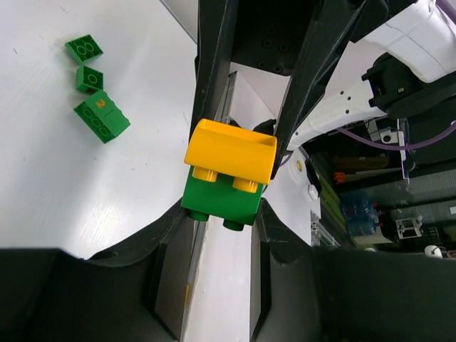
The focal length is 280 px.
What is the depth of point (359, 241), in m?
4.059
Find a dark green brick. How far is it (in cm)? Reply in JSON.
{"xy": [84, 49], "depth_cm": 40.4}
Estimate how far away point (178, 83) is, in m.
0.596
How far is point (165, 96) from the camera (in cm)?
55.3
